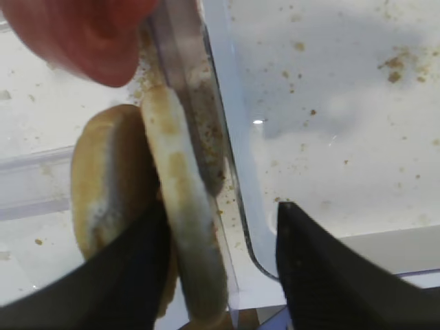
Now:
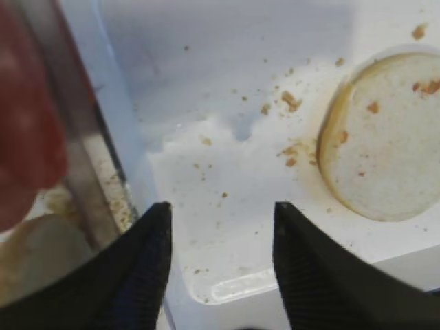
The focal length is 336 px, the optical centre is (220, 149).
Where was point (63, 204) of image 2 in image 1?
hidden
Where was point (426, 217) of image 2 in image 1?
out of view
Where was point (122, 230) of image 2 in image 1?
[205, 144]
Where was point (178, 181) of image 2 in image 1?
[264, 92]
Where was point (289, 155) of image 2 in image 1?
[392, 67]
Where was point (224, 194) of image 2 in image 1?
[312, 112]
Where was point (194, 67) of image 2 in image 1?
out of view
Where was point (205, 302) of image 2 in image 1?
hidden
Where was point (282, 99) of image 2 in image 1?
out of view
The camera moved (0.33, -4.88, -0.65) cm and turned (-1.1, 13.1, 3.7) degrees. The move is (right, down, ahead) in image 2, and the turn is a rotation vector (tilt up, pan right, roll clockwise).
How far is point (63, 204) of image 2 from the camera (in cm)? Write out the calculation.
Same point in image 1: hidden, so can't triangulate
Estimated depth ≈ 17.0 cm
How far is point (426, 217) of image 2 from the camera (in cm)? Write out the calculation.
Same point in image 1: out of view, so can't triangulate
Estimated depth ≈ 21.8 cm
